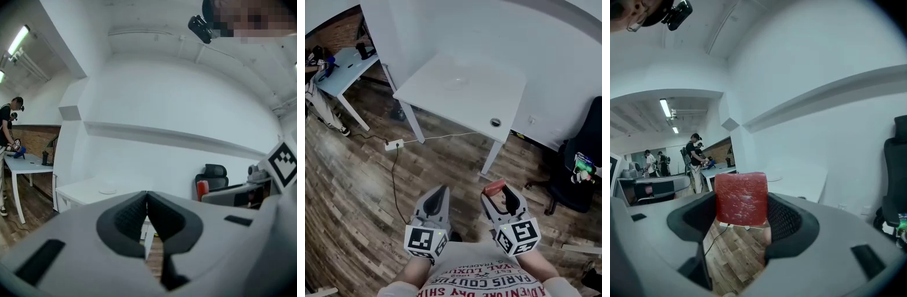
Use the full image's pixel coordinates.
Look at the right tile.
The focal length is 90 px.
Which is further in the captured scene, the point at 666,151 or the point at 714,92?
the point at 666,151

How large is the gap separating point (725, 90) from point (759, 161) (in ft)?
4.310

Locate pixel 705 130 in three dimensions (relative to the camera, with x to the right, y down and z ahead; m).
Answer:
(-2.257, -0.798, 3.286)

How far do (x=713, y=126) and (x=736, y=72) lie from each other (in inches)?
70.58

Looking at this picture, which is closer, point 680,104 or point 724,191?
point 724,191

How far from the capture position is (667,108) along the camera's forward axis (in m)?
1.692

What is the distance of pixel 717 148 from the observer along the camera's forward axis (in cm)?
295.9

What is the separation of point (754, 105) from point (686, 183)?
1144 mm

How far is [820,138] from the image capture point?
75.7 centimetres

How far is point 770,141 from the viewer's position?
119.7 cm

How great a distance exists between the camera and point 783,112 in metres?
0.981

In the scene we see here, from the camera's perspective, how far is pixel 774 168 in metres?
1.166

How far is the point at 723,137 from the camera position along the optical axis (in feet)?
6.717

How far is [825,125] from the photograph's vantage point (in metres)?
0.710

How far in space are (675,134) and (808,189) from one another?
6671 millimetres

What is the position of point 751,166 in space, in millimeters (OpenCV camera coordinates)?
(-114, 297, 1400)

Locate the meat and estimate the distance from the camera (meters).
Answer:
[740,198], 0.096 meters

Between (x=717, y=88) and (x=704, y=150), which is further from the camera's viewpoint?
(x=704, y=150)
